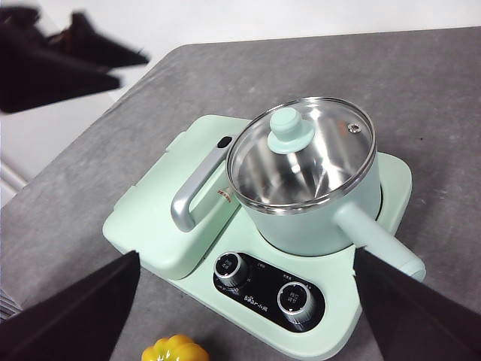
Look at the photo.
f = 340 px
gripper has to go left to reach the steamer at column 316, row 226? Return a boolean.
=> False
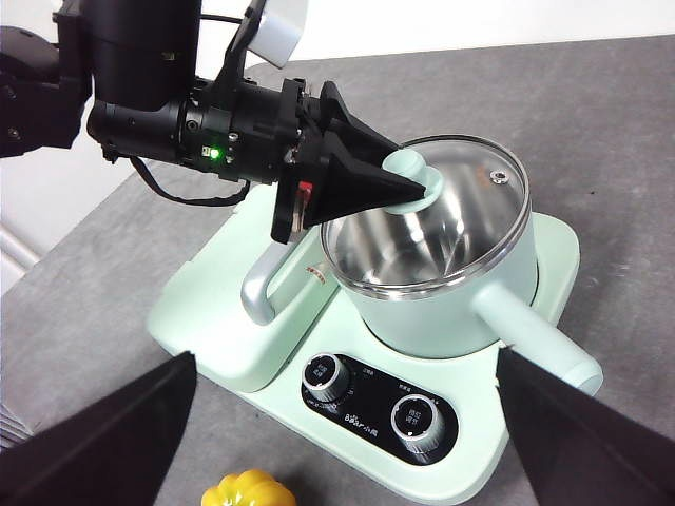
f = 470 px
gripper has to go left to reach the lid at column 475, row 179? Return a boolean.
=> False
